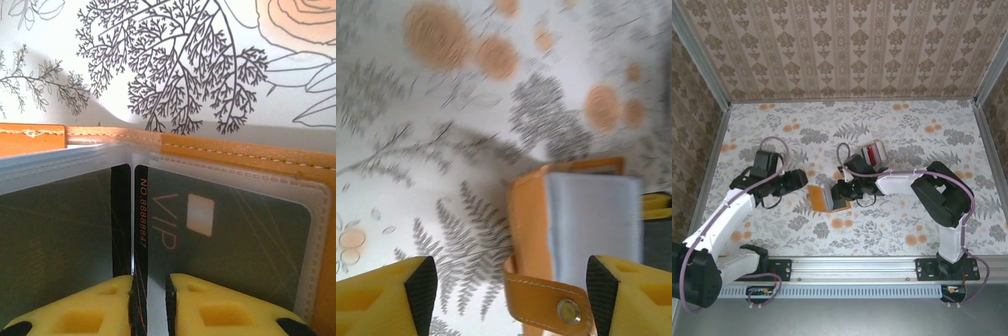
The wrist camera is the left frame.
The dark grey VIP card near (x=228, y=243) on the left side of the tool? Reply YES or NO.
NO.
